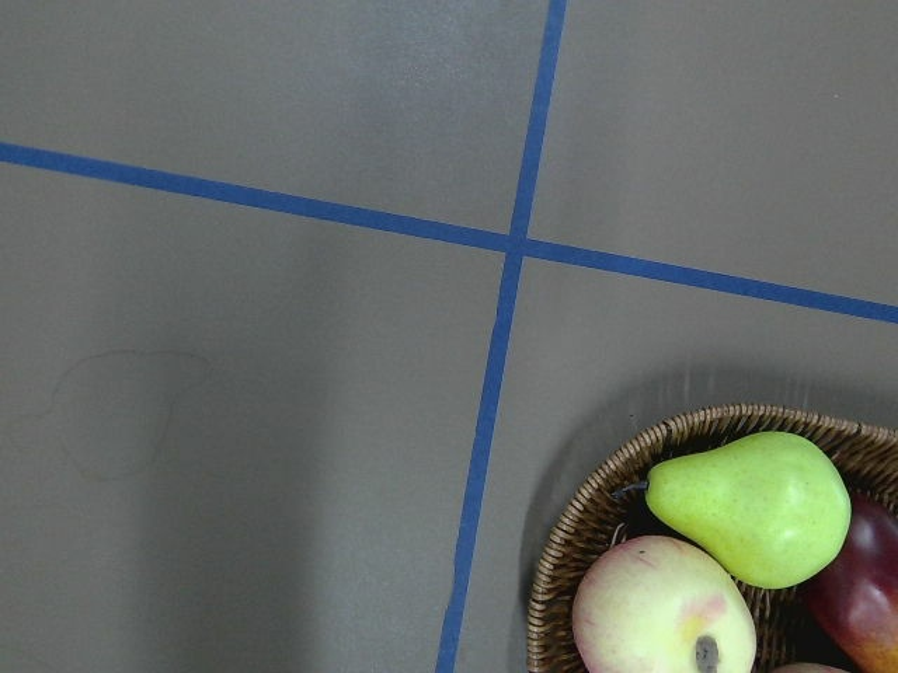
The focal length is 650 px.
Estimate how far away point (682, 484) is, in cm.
32.2
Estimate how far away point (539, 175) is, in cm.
36.4
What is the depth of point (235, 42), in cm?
35.0
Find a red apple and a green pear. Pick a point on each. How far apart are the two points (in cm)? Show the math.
Red apple: pixel (852, 595), depth ≈ 31.4 cm
Green pear: pixel (762, 501), depth ≈ 30.3 cm
Difference in the image plane ≈ 7.0 cm
Depth difference = 31.4 − 30.3 = 1.1 cm
Total distance = √(difference in the image plane² + depth difference²) = √(7.0² + 1.1²) = 7.1 cm
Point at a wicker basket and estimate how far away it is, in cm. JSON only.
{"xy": [597, 522], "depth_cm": 34.7}
